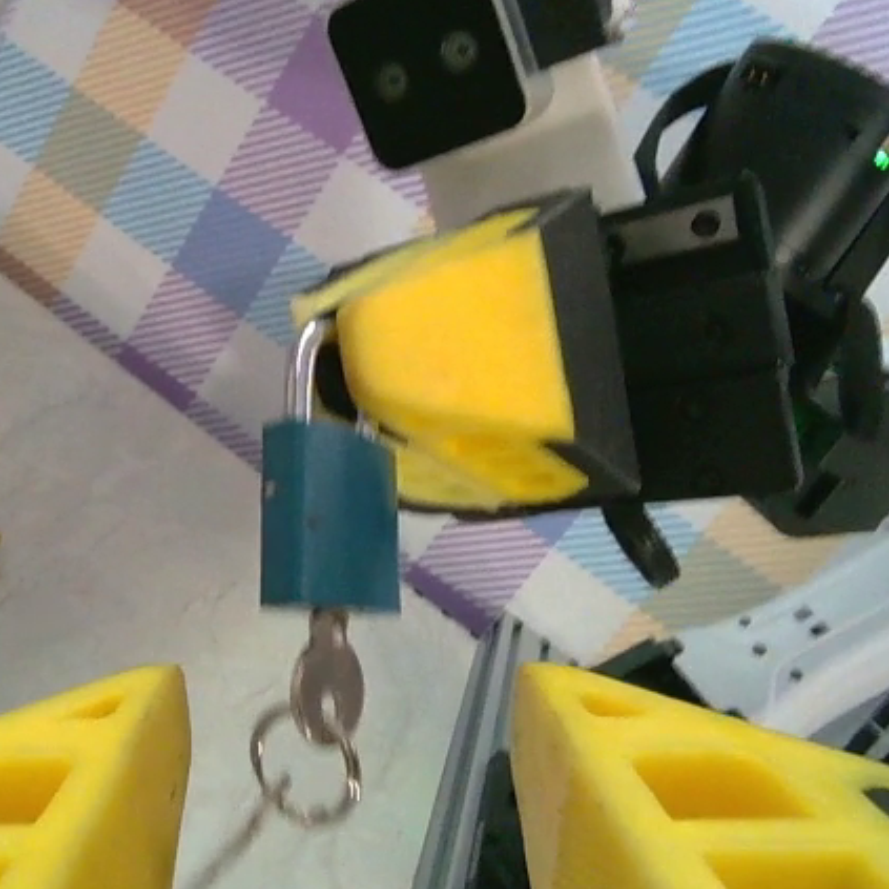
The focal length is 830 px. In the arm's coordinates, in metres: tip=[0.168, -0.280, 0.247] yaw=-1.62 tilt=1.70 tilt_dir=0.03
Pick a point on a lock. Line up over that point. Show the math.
Lock: at (328, 476)
Spot straight below the gripper: below the image
Offset right in the image ≈ -0.012 m
Offset up in the image ≈ 0.020 m
Image right, in the arm's axes = (cos(yaw), sin(yaw)) = (cos(-1.62), sin(-1.62)) = (-0.049, -0.999)
Image up, in the arm's axes = (-sin(yaw), cos(yaw)) = (0.999, -0.049)
Move = offset right * image right + offset up * image up = -0.012 * (-0.049, -0.999) + 0.020 * (0.999, -0.049) = (0.021, 0.011) m
Target = tip + move = (0.168, -0.280) + (0.021, 0.011) = (0.189, -0.269) m
Length of the move = sqrt(0.021^2 + 0.011^2) = 0.024 m
Lined up before moving (within 0.02 m)? 0.024 >= 0.02, so no
